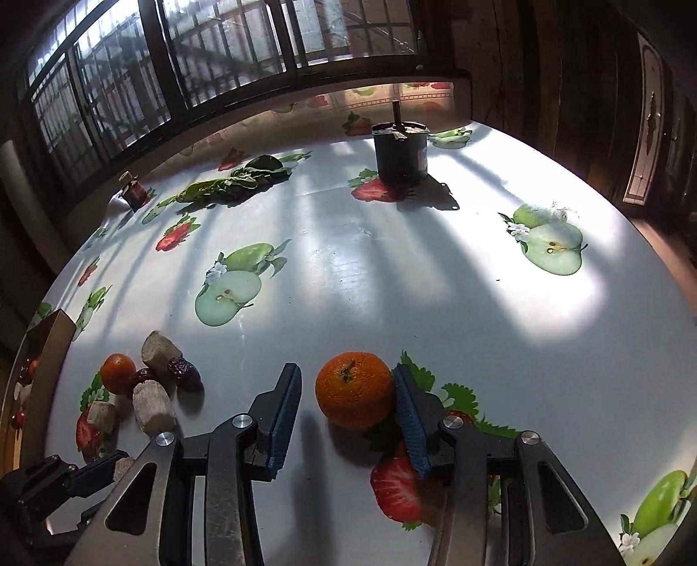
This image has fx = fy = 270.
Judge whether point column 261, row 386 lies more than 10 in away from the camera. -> No
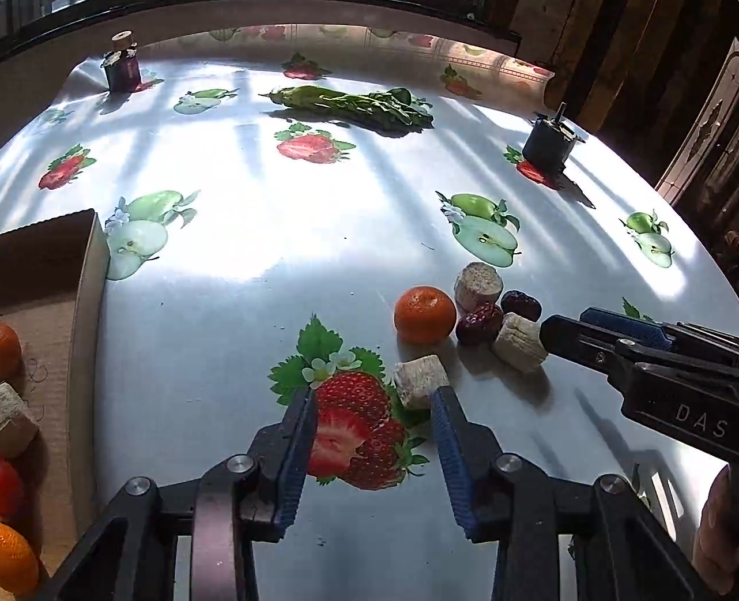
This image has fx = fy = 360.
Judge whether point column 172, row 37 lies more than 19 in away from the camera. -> Yes
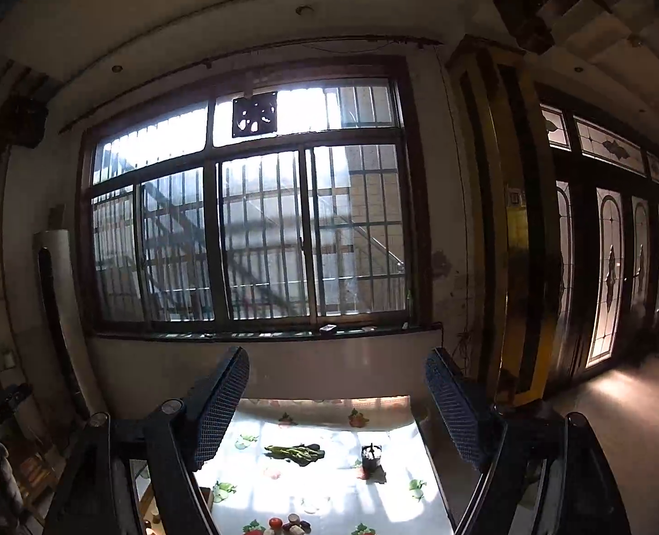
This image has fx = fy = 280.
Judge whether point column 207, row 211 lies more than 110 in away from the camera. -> No
